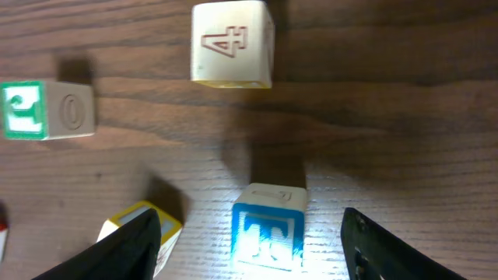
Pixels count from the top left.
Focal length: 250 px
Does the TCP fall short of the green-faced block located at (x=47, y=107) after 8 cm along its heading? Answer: Nope
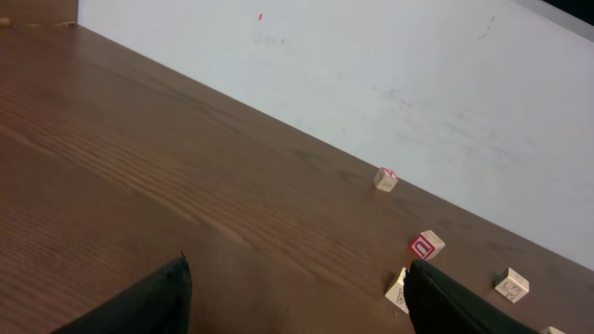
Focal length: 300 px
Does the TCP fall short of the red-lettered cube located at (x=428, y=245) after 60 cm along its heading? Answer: Nope
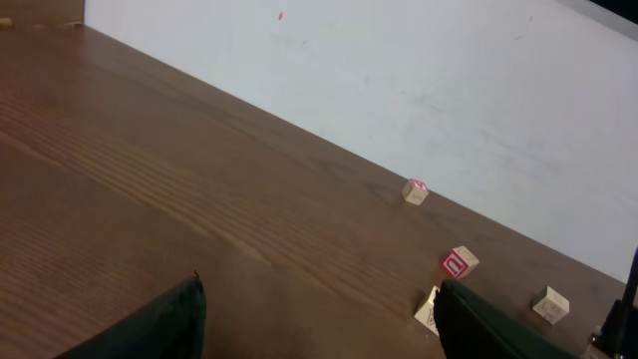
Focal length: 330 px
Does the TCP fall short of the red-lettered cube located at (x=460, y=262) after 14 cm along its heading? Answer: Yep
